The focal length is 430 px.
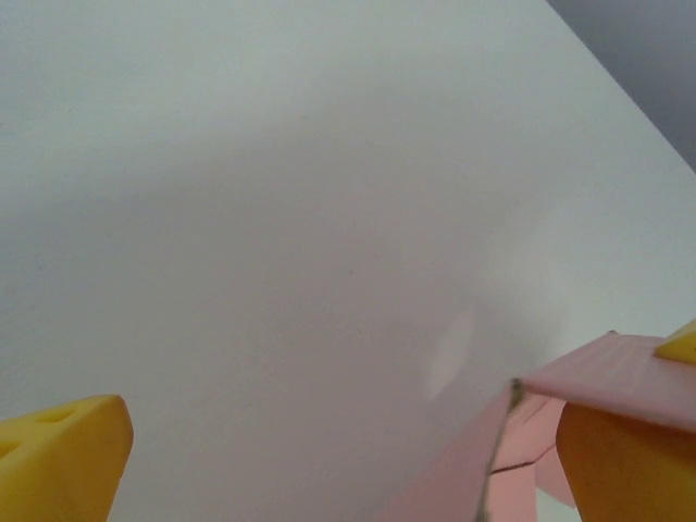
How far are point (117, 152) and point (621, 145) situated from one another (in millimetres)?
460

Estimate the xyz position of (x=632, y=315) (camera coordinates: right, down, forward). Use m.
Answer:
(0.230, 0.044, 0.337)

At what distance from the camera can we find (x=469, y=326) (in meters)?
0.274

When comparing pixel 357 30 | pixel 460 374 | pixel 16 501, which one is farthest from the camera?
pixel 357 30

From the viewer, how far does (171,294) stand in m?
0.210

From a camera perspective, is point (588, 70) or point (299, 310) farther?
point (588, 70)

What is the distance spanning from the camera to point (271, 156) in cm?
26.4

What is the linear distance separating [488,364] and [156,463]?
19.4 cm

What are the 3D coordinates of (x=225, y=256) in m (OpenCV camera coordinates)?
(-0.064, -0.003, 0.228)

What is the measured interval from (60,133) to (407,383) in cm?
22.8

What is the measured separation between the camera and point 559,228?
1.133 feet

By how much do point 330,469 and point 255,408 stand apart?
48 millimetres

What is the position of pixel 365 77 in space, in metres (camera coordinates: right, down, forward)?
(0.016, -0.139, 0.323)

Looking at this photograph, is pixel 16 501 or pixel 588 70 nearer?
pixel 16 501

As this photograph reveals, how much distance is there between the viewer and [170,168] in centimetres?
23.5

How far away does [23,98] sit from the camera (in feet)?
0.711

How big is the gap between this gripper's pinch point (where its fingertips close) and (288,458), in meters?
0.128

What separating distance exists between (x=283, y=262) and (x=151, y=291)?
7.0 centimetres

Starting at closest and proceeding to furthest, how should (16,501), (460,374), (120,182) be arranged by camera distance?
(16,501) < (120,182) < (460,374)

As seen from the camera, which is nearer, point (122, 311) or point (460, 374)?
point (122, 311)

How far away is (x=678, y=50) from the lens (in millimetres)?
466

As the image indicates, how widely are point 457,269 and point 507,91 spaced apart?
0.204 meters

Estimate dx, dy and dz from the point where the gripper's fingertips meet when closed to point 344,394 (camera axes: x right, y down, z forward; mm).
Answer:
(-2, 36, 132)

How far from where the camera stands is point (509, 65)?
408 millimetres

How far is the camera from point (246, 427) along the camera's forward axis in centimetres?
20.1

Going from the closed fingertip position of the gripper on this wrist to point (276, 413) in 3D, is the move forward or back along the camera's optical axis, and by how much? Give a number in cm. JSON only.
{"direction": "forward", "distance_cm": 11.6}

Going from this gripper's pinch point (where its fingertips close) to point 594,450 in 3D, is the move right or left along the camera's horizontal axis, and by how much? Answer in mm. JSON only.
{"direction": "right", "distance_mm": 46}
